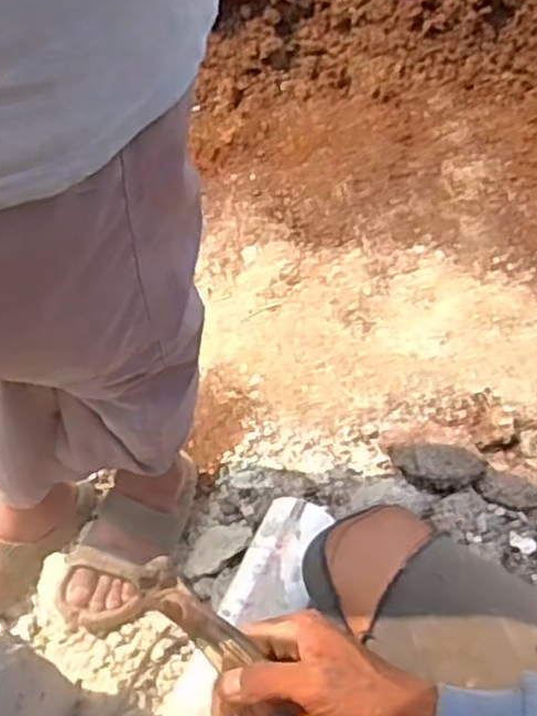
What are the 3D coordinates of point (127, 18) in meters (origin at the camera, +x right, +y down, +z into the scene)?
(-0.068, -0.159, 0.391)

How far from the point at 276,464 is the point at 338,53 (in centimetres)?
77.7

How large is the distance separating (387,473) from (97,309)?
634 millimetres

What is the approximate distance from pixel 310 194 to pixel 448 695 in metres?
1.010

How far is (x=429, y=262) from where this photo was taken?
1261mm

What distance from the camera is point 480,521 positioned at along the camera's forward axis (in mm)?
978

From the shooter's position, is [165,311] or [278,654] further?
[165,311]

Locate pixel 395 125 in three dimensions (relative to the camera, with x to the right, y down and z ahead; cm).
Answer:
(20.7, -37.9, 138.1)

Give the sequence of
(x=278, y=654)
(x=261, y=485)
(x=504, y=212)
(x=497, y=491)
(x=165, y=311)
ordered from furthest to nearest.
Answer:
(x=504, y=212) > (x=261, y=485) > (x=497, y=491) > (x=165, y=311) > (x=278, y=654)

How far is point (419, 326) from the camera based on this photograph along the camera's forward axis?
46.96 inches

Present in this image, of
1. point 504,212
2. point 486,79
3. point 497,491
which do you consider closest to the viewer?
point 497,491

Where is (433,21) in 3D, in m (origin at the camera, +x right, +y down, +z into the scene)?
(0.273, -0.561, 1.425)

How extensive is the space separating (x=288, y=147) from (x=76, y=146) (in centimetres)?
102.6

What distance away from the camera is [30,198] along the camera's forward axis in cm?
39.9

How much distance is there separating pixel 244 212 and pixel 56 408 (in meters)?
0.578

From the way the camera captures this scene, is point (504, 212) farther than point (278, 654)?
Yes

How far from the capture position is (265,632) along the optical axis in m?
0.451

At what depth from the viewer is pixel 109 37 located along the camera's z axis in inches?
15.07

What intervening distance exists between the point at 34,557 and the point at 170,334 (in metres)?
0.575

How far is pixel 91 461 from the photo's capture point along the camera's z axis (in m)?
0.934

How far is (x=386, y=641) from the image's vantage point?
0.552m

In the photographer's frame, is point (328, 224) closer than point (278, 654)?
No

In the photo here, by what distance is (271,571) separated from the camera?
860 millimetres
